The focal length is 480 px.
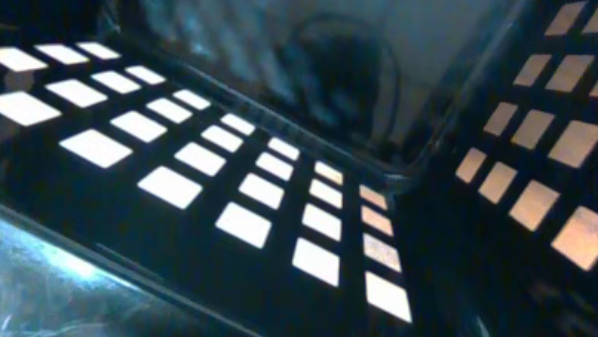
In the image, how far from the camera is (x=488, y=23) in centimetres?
15.9

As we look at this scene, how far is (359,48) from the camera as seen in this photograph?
164 mm

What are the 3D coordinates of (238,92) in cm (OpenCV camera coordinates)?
(-2.1, -2.6, 16.8)

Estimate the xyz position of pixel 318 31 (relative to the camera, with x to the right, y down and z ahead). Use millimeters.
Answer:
(6, -45, 164)

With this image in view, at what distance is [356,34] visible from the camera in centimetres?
16.3

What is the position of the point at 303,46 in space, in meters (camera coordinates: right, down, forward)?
(0.001, -0.041, 0.165)

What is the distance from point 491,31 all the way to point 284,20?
6.8 centimetres

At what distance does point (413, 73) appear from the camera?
16.4cm

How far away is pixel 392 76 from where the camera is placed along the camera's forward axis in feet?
0.540

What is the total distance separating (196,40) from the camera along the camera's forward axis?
167mm

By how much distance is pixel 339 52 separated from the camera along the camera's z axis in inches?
6.48

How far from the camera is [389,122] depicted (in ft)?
0.548

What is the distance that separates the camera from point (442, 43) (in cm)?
16.2
